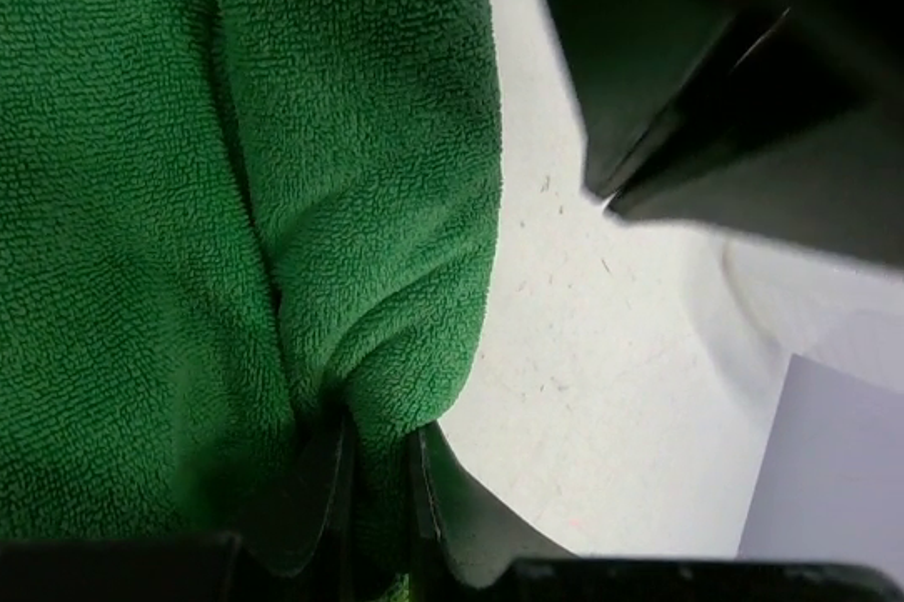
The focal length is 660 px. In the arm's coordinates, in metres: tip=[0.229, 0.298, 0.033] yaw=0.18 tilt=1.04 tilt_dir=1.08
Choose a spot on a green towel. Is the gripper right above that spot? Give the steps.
Green towel: pixel (169, 184)
Going straight down, the gripper lands at: (319, 412)
Error right in the image: about -0.039 m
Error up in the image: about 0.052 m
Image right, in the arm's axes = (cos(yaw), sin(yaw)) = (cos(0.18), sin(0.18)) = (0.984, 0.179)
Image up, in the arm's axes = (-sin(yaw), cos(yaw)) = (-0.179, 0.984)
Move = error right * image right + error up * image up = -0.039 * (0.984, 0.179) + 0.052 * (-0.179, 0.984) = (-0.048, 0.044) m
Target = tip + move = (0.229, 0.298) + (-0.048, 0.044) = (0.181, 0.342) m
Length of the move = sqrt((-0.048)^2 + 0.044^2) = 0.065 m
Lined up (within 0.02 m)? 0.065 >= 0.02, so no
